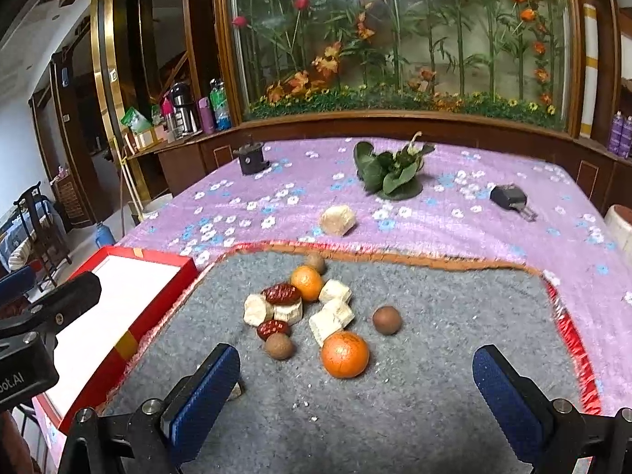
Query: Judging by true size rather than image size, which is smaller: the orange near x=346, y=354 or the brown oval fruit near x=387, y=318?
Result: The brown oval fruit
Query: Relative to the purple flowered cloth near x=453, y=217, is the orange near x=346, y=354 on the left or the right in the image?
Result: Left
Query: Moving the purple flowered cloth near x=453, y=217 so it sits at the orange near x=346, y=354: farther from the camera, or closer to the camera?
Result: Closer
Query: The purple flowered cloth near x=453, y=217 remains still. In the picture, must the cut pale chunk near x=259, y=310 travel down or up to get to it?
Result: Up
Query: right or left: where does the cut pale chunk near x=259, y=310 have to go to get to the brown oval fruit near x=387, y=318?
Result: Right
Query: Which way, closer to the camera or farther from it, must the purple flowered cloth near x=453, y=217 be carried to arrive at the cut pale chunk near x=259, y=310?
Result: Closer
